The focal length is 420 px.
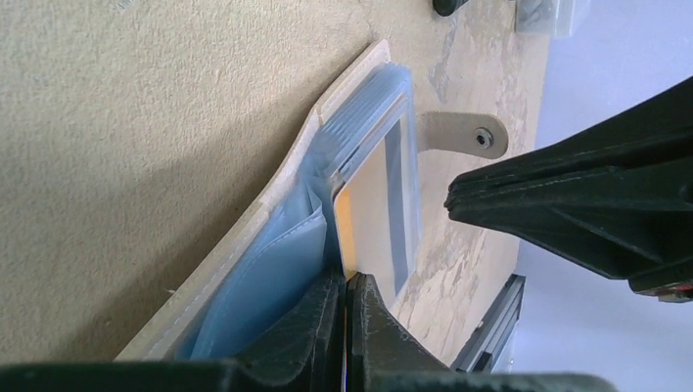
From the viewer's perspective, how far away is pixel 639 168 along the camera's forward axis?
12.8cm

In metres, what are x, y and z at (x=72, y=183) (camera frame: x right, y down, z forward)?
(-0.056, -0.003, 0.089)

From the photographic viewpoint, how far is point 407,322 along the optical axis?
0.861 feet

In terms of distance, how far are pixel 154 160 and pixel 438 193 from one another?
19.9 centimetres

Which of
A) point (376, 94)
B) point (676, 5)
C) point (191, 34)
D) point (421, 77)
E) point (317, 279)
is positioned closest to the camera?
point (191, 34)

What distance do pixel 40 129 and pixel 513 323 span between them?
25.20 inches

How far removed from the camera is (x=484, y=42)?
296 mm

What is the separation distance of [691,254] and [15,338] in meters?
0.192

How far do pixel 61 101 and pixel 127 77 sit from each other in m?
0.015

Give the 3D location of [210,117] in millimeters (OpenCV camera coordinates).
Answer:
(-36, -21, 114)

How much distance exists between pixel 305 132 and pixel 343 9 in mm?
53

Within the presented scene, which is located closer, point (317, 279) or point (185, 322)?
point (185, 322)

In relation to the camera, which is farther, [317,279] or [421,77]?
[421,77]

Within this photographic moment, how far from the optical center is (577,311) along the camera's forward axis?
0.597 meters

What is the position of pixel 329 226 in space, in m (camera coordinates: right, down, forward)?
(-0.005, 0.009, 0.131)

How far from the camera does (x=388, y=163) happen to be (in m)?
0.162

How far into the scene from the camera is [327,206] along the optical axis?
5.06 inches

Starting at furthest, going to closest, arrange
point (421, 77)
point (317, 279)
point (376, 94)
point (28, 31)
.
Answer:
1. point (421, 77)
2. point (376, 94)
3. point (317, 279)
4. point (28, 31)

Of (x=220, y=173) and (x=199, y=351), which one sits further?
(x=220, y=173)

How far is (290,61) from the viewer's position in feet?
0.446

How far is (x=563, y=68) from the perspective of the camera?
547 millimetres

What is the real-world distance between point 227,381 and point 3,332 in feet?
0.242

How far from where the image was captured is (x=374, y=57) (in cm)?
16.4
